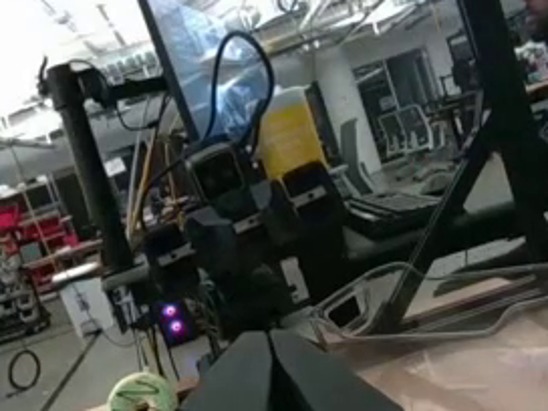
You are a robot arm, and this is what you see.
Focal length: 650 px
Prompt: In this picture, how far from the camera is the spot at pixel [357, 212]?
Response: Approx. 121 centimetres.

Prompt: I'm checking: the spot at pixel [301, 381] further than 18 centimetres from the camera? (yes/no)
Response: No.

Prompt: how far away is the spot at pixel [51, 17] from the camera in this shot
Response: Approx. 504 centimetres.

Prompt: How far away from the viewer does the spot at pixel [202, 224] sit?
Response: Approx. 59 centimetres.

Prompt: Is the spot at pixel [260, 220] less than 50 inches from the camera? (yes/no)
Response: Yes.

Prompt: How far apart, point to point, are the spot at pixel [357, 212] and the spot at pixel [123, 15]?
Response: Approx. 432 centimetres.

